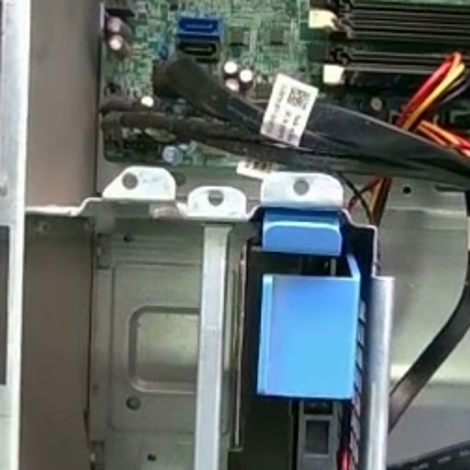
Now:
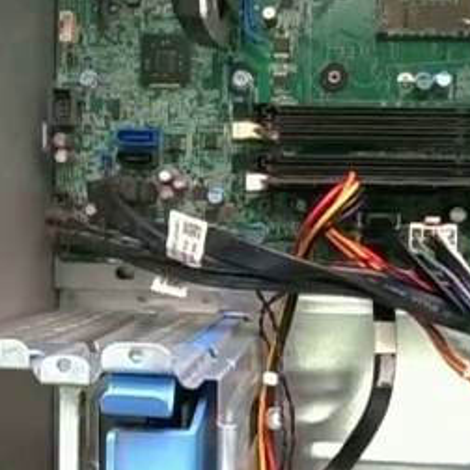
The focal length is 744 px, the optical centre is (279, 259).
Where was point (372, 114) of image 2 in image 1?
[449, 12]
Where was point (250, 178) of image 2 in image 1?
[329, 69]
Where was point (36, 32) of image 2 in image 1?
out of view
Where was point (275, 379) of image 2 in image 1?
hidden
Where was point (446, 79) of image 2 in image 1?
out of view
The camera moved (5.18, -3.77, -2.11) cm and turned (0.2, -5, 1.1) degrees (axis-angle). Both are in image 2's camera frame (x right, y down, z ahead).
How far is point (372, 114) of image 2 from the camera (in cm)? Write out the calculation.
In image 1: (449, 12)
Lens distortion: small
With the camera's turn undone = (449, 12) rotated by (-0.2, 5, -1.1) degrees = (514, 5)
Disparity in x = 514 − 372 = 142 px
Pixels from centre = 514 − 279 = 235 px
Depth = (focal length × move right − pixels from centre × move ahead) / disparity = (744 × 5.18 − 235 × (-2.11)) / 142 = (3853.92 − (-495.85)) / 142 = 4349.77 / 142 = 30.6 cm
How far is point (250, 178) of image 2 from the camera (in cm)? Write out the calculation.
In image 1: (329, 69)
Lens distortion: small
With the camera's turn undone = (329, 69) rotated by (-0.2, 5, -1.1) degrees = (391, 68)
Disparity in x = 391 − 250 = 141 px
Pixels from centre = 391 − 279 = 112 px
Depth = (focal length × move right − pixels from centre × move ahead) / disparity = (744 × 5.18 − 112 × (-2.11)) / 141 = (3853.92 − (-236.32)) / 141 = 4090.24 / 141 = 29.0 cm
